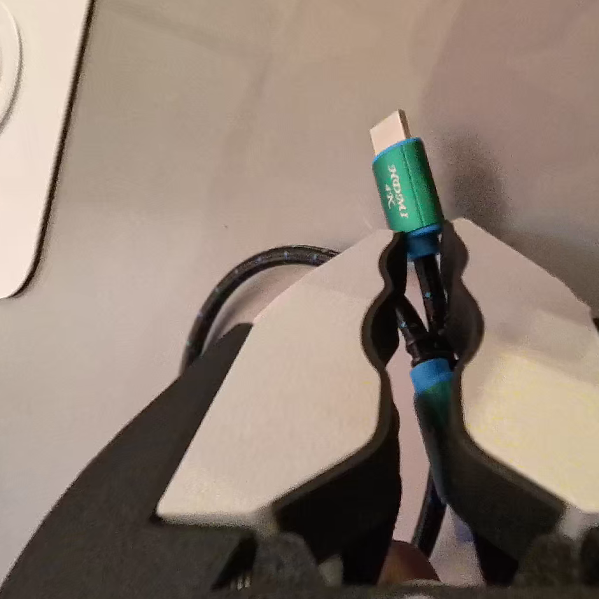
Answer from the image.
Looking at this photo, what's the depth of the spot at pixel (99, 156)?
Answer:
27.4 centimeters.
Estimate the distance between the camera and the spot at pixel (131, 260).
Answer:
25.6 centimeters.
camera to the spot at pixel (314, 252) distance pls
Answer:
17.4 centimeters.
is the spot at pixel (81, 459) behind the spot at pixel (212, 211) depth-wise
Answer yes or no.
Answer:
Yes.
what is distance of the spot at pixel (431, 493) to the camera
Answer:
14.2 centimeters.
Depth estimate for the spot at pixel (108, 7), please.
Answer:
27.2 centimeters.
